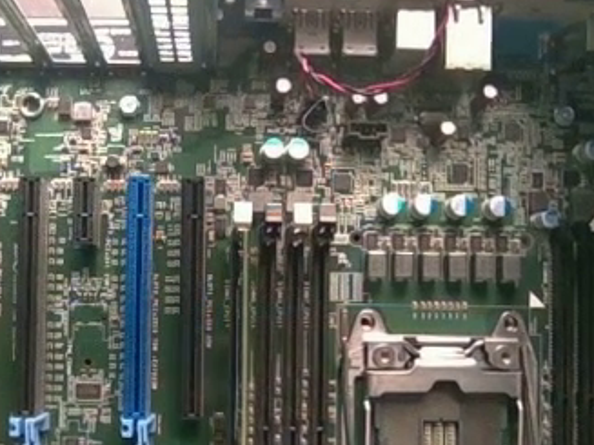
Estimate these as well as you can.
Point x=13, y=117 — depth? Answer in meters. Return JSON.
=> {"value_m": 0.276}
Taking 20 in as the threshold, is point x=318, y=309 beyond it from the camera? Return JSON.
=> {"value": false}
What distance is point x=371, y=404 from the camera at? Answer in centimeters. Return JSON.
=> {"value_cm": 27.5}
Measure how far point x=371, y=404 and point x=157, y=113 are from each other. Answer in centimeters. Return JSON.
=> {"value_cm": 14.1}
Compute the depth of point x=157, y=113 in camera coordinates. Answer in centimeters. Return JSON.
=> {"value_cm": 28.3}
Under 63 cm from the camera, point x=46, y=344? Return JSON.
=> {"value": true}
